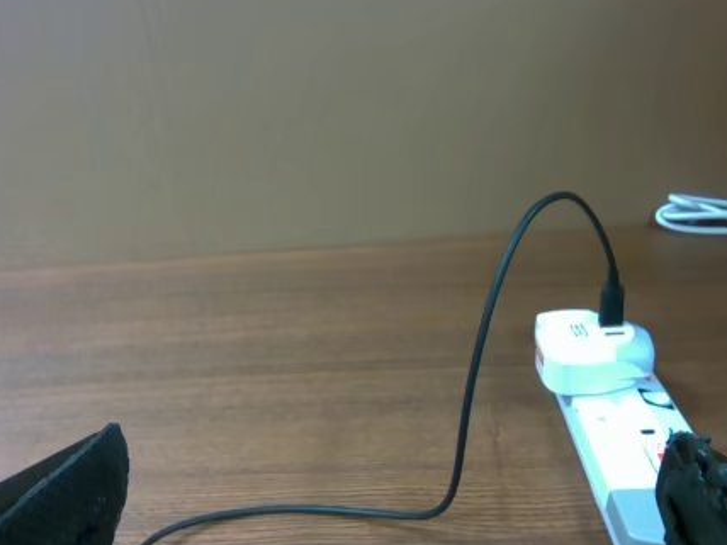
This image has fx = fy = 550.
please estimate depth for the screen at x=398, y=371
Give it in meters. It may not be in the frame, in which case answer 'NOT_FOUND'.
NOT_FOUND

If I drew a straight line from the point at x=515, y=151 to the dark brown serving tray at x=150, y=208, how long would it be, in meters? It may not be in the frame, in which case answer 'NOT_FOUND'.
NOT_FOUND

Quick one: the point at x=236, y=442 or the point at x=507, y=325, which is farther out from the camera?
The point at x=507, y=325.

